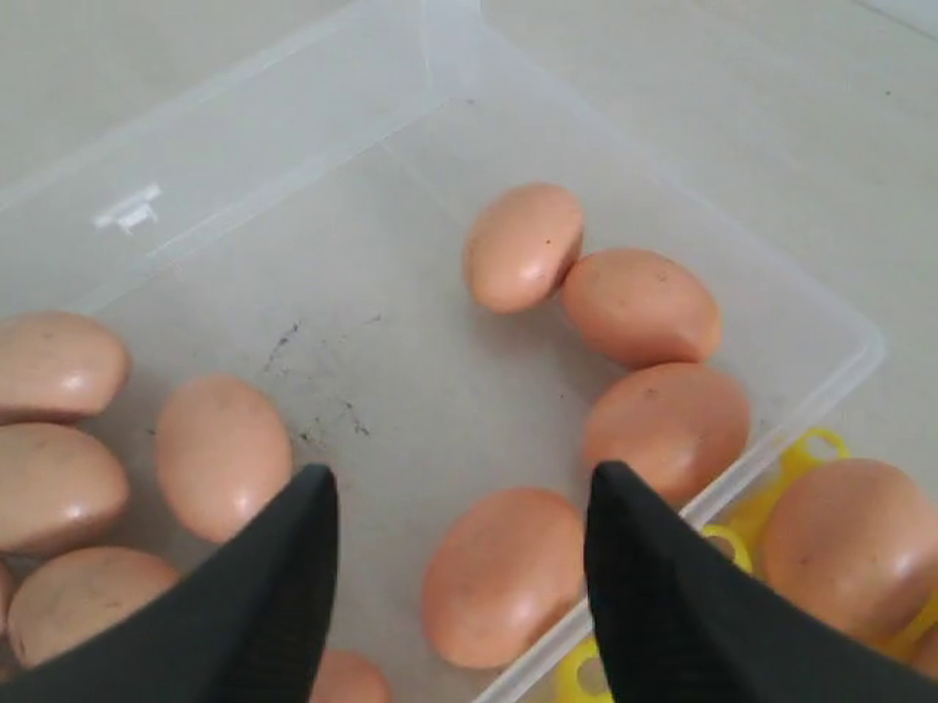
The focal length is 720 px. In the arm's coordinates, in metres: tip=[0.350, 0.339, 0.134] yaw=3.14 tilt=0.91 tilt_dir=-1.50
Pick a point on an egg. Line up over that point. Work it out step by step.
Egg: pixel (503, 577)
Spot straight below the gripper: (487, 615)
Offset right in the image ≈ 0.004 m
Offset up in the image ≈ 0.010 m
Image right, in the arm's axes = (cos(yaw), sin(yaw)) = (cos(3.14), sin(3.14)) = (-1.000, 0.002)
Image up, in the arm's axes = (-sin(yaw), cos(yaw)) = (-0.002, -1.000)
Move = offset right × image right + offset up × image up = 0.004 × (-1.000, 0.002) + 0.010 × (-0.002, -1.000) = (-0.004, -0.010) m
Goal = tip + move = (0.350, 0.339) + (-0.004, -0.010) = (0.346, 0.329) m
Length of the move = √((-0.004)² + (-0.010)²) = 0.011 m
Lined up before the move (within 0.02 m)? 0.011 < 0.02, so yes
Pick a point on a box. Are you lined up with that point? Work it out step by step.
Box: pixel (266, 230)
Spot straight below the gripper: (487, 615)
Offset right in the image ≈ -0.101 m
Offset up in the image ≈ 0.171 m
Image right, in the arm's axes = (cos(yaw), sin(yaw)) = (cos(3.14), sin(3.14)) = (-1.000, 0.002)
Image up, in the arm's axes = (-sin(yaw), cos(yaw)) = (-0.002, -1.000)
Move = offset right × image right + offset up × image up = -0.101 × (-1.000, 0.002) + 0.171 × (-0.002, -1.000) = (0.101, -0.171) m
Goal = tip + move = (0.350, 0.339) + (0.101, -0.171) = (0.451, 0.168) m
Length of the move = √(0.101² + (-0.171)²) = 0.199 m
Lined up (within 0.02 m)? 0.199 ≥ 0.02, so no
